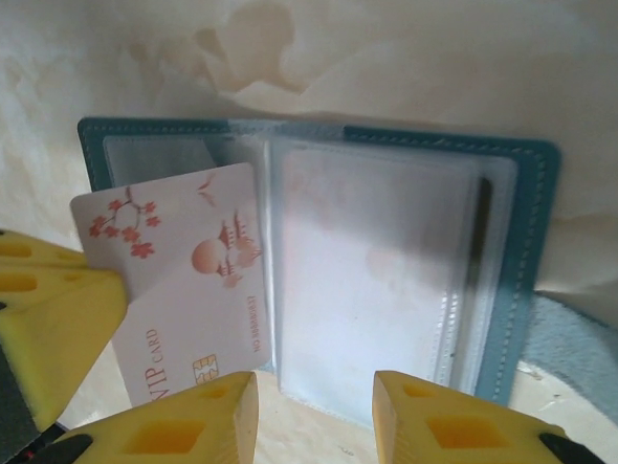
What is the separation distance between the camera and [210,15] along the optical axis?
0.452 feet

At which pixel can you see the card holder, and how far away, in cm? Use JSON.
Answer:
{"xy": [517, 262], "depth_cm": 11.0}

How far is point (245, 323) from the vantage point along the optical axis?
0.15m

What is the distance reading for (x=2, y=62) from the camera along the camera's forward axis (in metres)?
0.21

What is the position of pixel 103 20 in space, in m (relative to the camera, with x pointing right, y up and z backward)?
(-0.082, 0.084, -0.164)

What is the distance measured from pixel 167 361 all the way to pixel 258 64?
0.10 meters

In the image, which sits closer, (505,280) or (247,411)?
(247,411)

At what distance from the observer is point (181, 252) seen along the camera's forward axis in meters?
0.13

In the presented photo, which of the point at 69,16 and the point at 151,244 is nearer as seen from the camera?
the point at 151,244

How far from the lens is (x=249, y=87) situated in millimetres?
139

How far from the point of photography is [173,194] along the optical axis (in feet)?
0.40

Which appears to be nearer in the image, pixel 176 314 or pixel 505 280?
pixel 505 280

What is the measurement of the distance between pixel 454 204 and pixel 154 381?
10.8cm

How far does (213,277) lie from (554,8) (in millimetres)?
118

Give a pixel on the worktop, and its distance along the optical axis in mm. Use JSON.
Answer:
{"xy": [397, 52], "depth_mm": 111}

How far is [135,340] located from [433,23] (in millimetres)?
124

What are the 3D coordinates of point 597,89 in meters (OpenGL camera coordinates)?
(0.065, 0.032, -0.092)

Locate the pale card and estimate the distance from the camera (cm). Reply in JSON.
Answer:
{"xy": [182, 283], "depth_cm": 13.1}

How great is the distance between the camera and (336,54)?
0.12 meters

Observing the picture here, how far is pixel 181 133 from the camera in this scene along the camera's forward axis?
151 millimetres
